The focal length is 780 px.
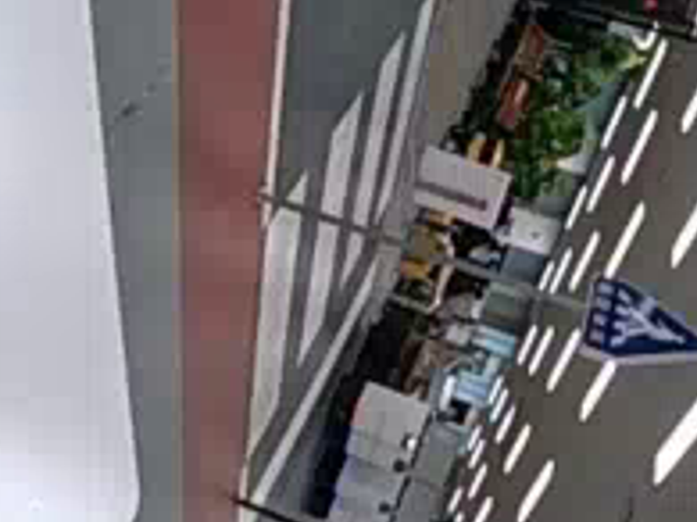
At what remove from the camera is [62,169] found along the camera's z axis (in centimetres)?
48.4

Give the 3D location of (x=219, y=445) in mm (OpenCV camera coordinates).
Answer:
(-779, 1104, 4602)

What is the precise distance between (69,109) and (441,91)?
8.483 m

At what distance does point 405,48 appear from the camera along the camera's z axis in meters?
6.085

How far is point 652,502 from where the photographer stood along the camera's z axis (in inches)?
222.07

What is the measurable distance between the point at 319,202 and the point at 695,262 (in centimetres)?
340.8

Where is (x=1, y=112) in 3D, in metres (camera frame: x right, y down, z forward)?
(-0.191, -0.082, 0.407)

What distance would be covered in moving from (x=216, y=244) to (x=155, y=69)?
3.877ft

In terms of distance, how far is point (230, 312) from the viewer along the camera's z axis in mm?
3881

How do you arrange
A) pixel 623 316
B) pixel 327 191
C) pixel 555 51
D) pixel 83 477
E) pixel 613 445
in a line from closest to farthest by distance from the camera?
pixel 83 477 → pixel 623 316 → pixel 327 191 → pixel 613 445 → pixel 555 51

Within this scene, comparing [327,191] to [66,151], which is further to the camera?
[327,191]

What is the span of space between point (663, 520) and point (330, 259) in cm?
288.1

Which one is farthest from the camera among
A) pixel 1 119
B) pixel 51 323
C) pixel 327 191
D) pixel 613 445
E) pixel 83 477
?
pixel 613 445

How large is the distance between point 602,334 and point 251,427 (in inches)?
110.85

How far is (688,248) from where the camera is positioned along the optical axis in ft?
22.730

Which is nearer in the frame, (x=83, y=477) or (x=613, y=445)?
(x=83, y=477)

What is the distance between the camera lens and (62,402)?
1.958ft

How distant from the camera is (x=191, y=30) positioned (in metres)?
2.398

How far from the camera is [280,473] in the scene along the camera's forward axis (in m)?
7.049

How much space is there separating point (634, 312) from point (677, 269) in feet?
13.135

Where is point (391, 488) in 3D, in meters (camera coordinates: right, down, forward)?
(0.469, 2.610, 9.021)

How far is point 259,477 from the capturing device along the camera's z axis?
6.144m

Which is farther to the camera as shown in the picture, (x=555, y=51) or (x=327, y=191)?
(x=555, y=51)
